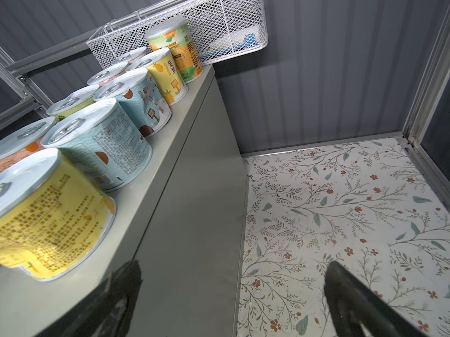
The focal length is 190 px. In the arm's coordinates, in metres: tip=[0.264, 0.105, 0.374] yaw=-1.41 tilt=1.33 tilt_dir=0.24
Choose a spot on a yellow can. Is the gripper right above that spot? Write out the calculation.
Yellow can: at (42, 214)
Spot straight below the gripper: below the picture
Offset right in the picture ≈ -0.116 m
Offset up in the picture ≈ 0.035 m
Picture right, in the arm's axes = (cos(yaw), sin(yaw)) = (cos(-1.41), sin(-1.41)) = (0.160, -0.987)
Picture up, in the arm's axes = (-sin(yaw), cos(yaw)) = (0.987, 0.160)
Move = offset right × picture right + offset up × picture up = -0.116 × (0.160, -0.987) + 0.035 × (0.987, 0.160) = (0.016, 0.120) m
New position = tip + move = (0.264, 0.105) + (0.016, 0.120) = (0.280, 0.225) m
Length of the move = √(0.016² + 0.120²) = 0.121 m
Lined up (within 0.02 m)? 0.121 ≥ 0.02, so no
